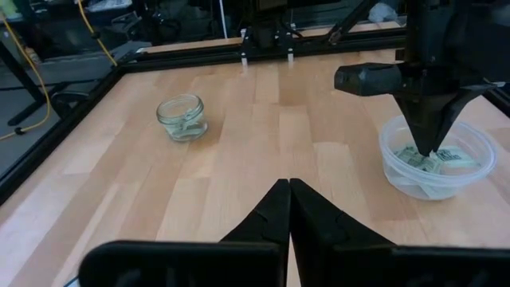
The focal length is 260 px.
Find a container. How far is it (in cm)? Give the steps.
Pixel: (179, 112)
Edges: (162, 123), (203, 113)
Size in the image = sqrt((203 - 162)^2 + (123 - 113)^2) = 42 px
Actual size: about 6.3 cm
Depth = focal length * actual size / size in the image = 260 * 6.3 / 42 = 39.0 cm
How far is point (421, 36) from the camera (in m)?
0.212
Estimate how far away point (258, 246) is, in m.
0.035
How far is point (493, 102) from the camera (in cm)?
39.8
